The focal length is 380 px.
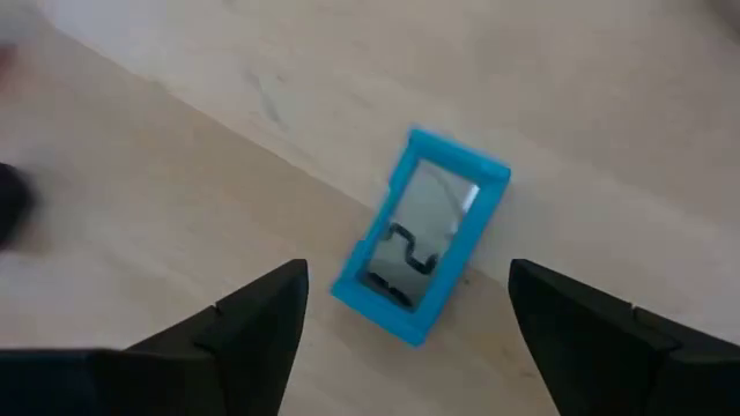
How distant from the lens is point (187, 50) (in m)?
0.163

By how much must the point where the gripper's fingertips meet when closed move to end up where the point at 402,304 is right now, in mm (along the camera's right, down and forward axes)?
(0, 13, 17)

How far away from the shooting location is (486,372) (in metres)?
0.121

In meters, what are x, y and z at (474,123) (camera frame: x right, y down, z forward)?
(0.035, -0.030, 0.127)

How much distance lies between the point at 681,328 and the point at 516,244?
0.057 m

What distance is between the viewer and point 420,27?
0.443ft

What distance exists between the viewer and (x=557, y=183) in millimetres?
119

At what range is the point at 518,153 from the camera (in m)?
0.123

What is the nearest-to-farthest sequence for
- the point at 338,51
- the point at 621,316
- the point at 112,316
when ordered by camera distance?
the point at 621,316 → the point at 338,51 → the point at 112,316

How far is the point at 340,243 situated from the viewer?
0.138 metres

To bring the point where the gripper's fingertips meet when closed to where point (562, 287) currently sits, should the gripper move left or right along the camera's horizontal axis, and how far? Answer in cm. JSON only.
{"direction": "right", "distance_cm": 3.3}

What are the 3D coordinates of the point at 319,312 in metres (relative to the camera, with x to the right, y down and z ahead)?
(-0.019, 0.037, 0.138)

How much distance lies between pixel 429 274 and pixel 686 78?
9.7 centimetres

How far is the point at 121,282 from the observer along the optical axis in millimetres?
165

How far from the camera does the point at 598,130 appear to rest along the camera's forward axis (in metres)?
0.117

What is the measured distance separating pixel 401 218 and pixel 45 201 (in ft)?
0.581

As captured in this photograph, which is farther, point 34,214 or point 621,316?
point 34,214

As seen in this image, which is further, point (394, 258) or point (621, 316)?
point (394, 258)

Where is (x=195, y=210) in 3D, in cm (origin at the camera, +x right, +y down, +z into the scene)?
(-7.3, 0.0, 15.6)

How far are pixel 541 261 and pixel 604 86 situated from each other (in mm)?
59

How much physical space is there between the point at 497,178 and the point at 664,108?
5.5 centimetres

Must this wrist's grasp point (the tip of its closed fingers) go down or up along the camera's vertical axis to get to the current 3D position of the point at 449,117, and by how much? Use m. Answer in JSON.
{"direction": "up", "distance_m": 0.051}

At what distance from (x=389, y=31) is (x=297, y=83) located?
0.040m

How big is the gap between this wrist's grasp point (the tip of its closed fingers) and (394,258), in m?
0.019

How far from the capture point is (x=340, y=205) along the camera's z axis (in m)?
0.139

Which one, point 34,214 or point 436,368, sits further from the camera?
point 34,214

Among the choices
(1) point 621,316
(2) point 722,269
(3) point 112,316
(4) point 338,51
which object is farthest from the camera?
(3) point 112,316
